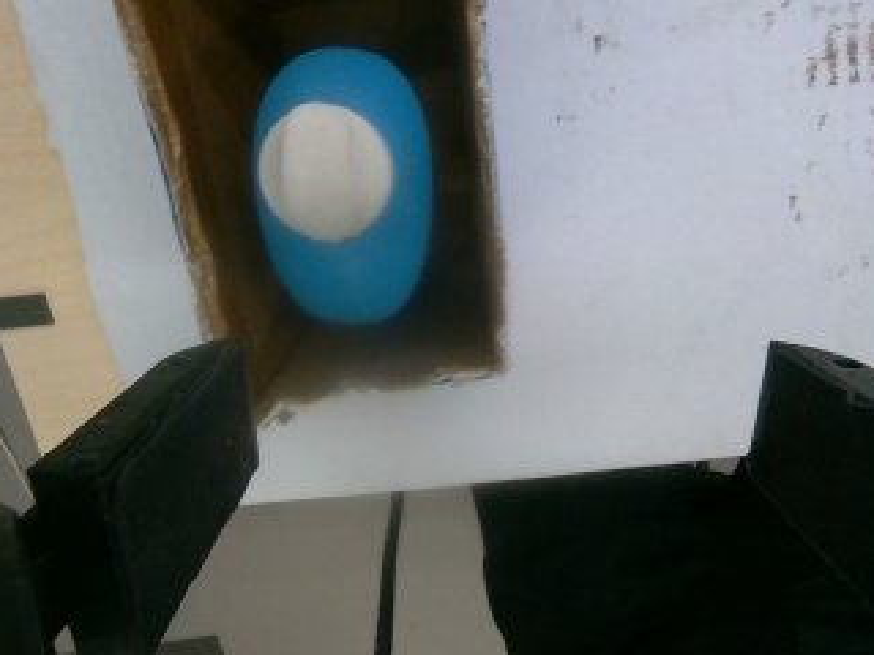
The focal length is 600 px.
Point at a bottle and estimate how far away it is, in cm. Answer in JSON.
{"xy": [345, 279], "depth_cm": 18.4}
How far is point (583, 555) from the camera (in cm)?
50.7
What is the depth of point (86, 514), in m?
0.061
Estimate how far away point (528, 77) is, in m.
0.328
